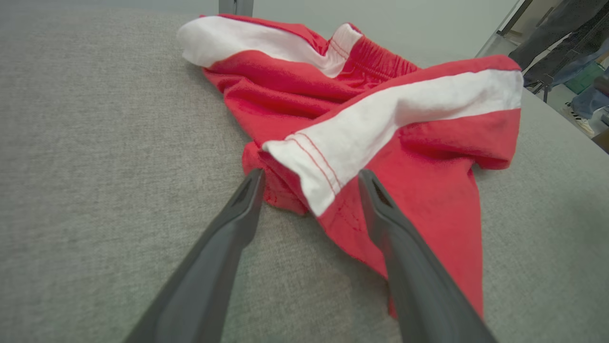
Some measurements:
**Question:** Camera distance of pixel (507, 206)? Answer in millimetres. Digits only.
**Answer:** 170

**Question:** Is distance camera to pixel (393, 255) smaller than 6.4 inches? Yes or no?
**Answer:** Yes

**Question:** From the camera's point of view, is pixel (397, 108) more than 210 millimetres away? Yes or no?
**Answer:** No

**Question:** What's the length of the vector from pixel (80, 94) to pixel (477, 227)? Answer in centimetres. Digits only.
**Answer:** 24.2

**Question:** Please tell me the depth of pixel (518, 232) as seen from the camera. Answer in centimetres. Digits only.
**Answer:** 15.7

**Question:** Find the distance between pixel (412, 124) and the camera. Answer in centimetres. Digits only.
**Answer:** 14.0

